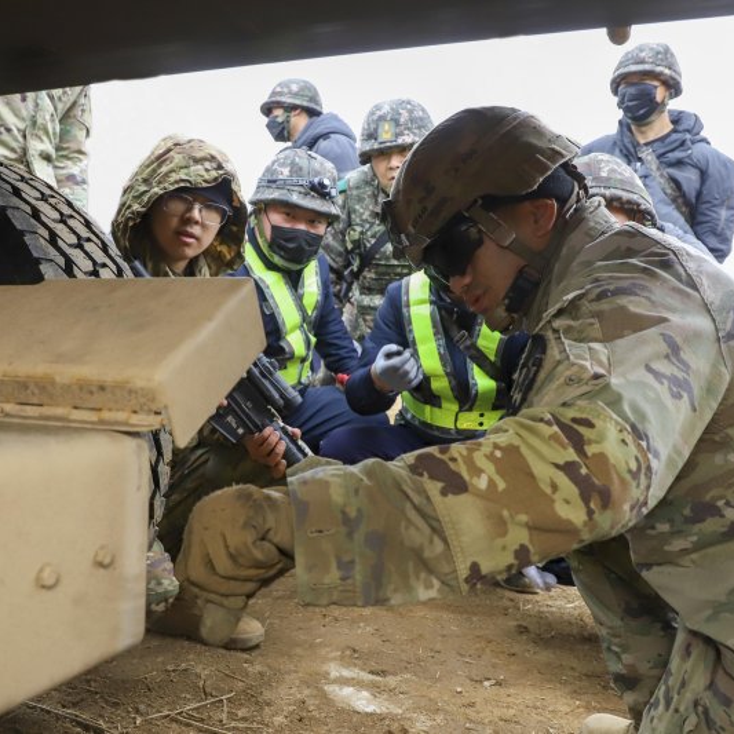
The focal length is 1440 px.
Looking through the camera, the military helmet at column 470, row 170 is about 6.6 feet away.
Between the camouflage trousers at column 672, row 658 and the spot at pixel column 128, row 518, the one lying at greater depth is the camouflage trousers at column 672, row 658.
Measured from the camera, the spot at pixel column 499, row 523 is 5.0 feet away.
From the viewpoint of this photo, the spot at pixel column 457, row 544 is 5.0 feet away.
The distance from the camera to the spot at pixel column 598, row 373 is 5.3 feet.
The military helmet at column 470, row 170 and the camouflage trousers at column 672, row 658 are 2.5 feet apart.
